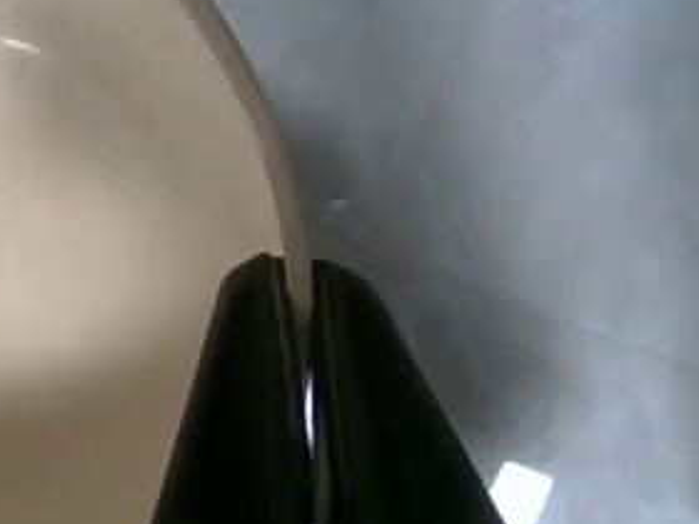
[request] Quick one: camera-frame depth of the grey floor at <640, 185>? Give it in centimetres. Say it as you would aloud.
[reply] Sixty-three centimetres
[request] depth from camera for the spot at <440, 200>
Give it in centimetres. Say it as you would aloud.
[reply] Sixty-four centimetres
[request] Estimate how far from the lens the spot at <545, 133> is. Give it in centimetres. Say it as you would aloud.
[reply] Sixty-three centimetres
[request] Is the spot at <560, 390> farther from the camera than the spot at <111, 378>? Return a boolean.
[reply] True
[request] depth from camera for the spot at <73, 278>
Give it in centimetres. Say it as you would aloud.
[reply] Eighteen centimetres
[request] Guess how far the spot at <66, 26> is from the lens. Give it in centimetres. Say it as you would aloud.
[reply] Seventeen centimetres
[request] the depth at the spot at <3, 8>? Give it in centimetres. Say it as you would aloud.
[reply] Seventeen centimetres
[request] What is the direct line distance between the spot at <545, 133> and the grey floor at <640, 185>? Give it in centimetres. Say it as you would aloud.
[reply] Eight centimetres
